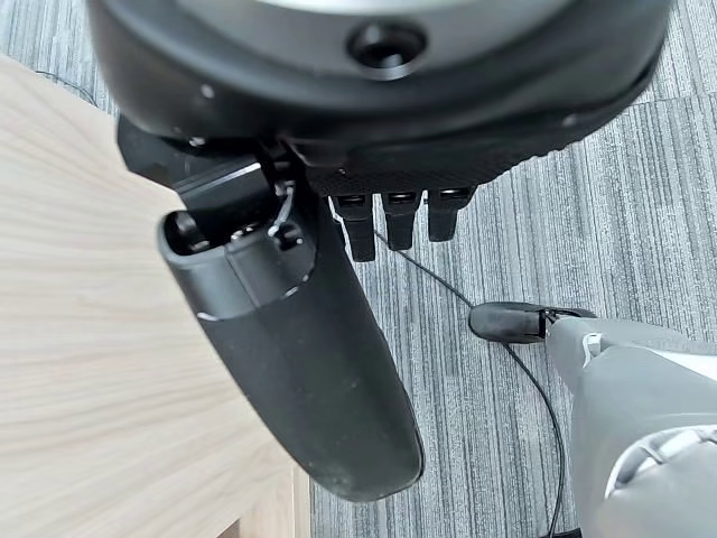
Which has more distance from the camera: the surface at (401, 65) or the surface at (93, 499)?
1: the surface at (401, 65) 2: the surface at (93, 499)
2
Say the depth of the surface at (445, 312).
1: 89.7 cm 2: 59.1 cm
2
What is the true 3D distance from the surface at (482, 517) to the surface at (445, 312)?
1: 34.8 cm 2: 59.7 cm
1
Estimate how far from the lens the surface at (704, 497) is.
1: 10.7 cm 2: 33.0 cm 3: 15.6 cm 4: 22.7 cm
3
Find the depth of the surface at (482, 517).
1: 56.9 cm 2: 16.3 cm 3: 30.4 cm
1
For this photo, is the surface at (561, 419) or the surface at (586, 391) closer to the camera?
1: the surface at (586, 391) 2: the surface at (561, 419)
1
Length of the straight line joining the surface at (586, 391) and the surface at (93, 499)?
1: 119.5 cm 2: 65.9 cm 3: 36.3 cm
3
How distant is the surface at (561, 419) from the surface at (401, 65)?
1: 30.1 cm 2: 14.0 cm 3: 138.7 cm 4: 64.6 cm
4
